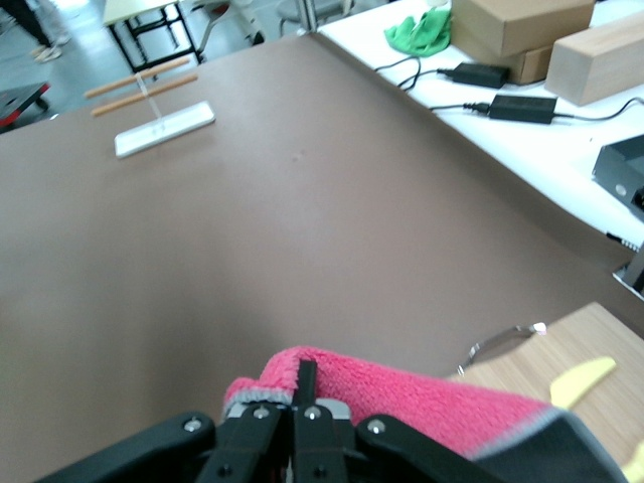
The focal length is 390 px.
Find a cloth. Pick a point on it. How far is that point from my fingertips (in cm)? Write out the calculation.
Where the fingertips would meet: at (298, 385), depth ≈ 16.4 cm
Cloth: at (424, 39), depth ≈ 96.8 cm
Ahead = object depth - fingertip depth = 96.8 - 16.4 = 80.4 cm
Right of the fingertips ≈ 26.0 cm
Down from the fingertips ≈ -57.0 cm
Total distance = √(ahead² + right² + down²) = √(80.4² + 26.0² + (-57.0)²) = 101.9 cm
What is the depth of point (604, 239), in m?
0.493
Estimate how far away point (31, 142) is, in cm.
104.9
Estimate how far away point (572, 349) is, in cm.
39.7
